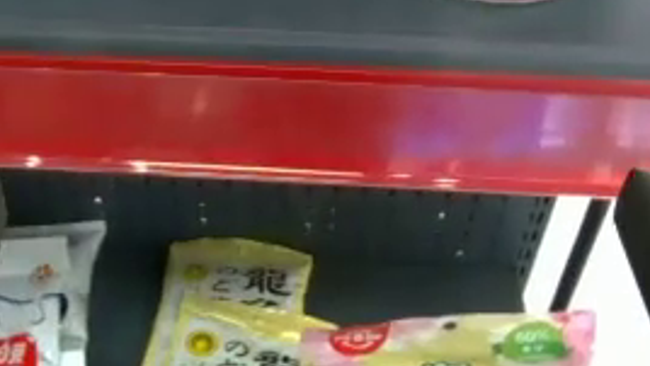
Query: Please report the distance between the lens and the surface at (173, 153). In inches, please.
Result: Around 11.0 in.
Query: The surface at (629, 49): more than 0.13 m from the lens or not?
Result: yes
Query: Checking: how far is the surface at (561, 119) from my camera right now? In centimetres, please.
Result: Maybe 28.1 cm.
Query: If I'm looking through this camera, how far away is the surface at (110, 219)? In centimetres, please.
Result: Its depth is about 75.8 cm.
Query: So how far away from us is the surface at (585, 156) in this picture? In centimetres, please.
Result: Close to 28.6 cm.
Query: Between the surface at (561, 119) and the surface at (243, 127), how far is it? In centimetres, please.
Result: About 10.7 cm apart.
